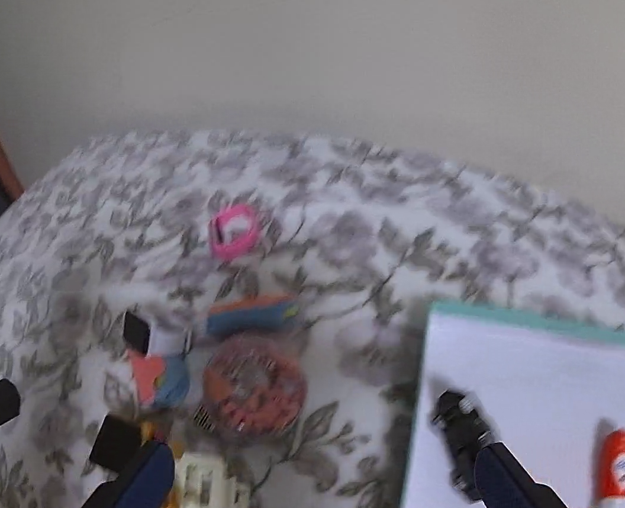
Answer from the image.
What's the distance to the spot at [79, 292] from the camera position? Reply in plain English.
That's 34.5 cm.
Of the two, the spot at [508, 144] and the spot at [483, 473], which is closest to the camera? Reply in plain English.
The spot at [483, 473], I think.
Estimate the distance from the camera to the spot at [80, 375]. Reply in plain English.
Estimated at 27.7 cm.
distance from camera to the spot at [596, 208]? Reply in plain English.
Around 36.8 cm.
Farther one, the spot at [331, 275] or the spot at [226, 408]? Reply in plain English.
I think the spot at [331, 275].
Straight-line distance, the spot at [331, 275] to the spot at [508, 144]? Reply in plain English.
Around 29.0 cm, point to point.
